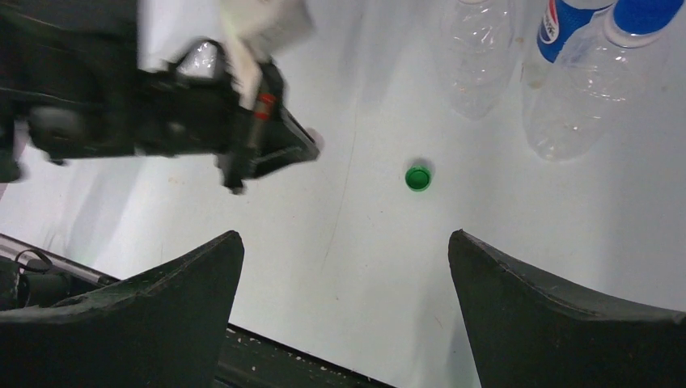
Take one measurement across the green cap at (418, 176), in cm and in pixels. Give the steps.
True size ~ 3.1 cm
Edge pixels: (418, 165), (418, 191)
Apparent size = 191 - 165 = 26 px
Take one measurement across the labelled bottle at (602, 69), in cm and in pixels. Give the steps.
True size ~ 6.3 cm
Edge pixels: (570, 37), (634, 101)
Apparent size = sqrt((634 - 570)**2 + (101 - 37)**2) = 91 px
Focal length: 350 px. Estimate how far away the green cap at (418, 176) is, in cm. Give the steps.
Distance from the camera = focal length * true size / apparent size = 350 * 3.1 / 26 = 41.7 cm
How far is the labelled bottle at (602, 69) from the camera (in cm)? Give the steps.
Distance from the camera = focal length * true size / apparent size = 350 * 6.3 / 91 = 24.2 cm
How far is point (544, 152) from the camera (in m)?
0.372
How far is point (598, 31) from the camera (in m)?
0.221
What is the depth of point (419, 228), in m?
0.408
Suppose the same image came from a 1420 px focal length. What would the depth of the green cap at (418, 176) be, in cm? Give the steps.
Distance from the camera = focal length * true size / apparent size = 1420 * 3.1 / 26 = 169.3 cm
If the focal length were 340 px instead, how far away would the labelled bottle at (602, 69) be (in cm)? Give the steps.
Distance from the camera = focal length * true size / apparent size = 340 * 6.3 / 91 = 23.5 cm
